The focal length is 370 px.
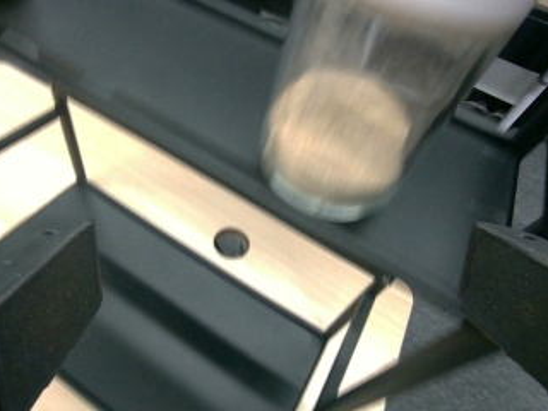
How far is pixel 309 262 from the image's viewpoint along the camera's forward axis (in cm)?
55.4

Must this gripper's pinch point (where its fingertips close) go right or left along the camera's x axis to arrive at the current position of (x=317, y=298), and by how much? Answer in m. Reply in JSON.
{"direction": "right", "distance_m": 0.060}

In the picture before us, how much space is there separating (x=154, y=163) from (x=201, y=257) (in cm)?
19.2

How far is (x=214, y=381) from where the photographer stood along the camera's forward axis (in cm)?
42.1

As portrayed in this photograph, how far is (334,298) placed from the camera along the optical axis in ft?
1.735

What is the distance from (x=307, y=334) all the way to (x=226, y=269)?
136mm

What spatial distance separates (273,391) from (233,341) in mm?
72

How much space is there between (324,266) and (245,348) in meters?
0.174

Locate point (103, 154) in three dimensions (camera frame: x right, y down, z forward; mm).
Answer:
(-279, -83, 588)

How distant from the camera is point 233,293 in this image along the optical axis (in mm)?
494

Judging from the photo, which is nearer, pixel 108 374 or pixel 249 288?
pixel 108 374

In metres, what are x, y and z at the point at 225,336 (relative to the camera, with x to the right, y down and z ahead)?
(-0.061, 0.162, 0.456)

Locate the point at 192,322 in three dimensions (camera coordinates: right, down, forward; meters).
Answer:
(-0.101, 0.146, 0.456)

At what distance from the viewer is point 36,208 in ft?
1.634

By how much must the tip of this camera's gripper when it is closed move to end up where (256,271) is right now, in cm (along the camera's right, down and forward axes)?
(-2.6, 8.6, 41.1)

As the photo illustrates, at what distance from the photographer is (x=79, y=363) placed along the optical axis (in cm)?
39.5

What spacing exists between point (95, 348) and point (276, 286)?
23.9cm

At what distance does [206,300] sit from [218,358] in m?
0.075

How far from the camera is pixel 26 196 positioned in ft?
1.637

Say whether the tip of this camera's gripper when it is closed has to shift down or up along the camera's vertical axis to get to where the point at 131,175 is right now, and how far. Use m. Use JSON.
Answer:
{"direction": "up", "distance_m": 0.054}

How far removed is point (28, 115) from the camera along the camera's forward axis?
2.014 feet

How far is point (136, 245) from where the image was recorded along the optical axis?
50.2 centimetres

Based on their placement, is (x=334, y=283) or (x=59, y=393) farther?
(x=334, y=283)

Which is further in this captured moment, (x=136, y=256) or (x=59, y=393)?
(x=136, y=256)

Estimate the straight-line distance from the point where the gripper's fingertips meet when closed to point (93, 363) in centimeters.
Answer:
38.9
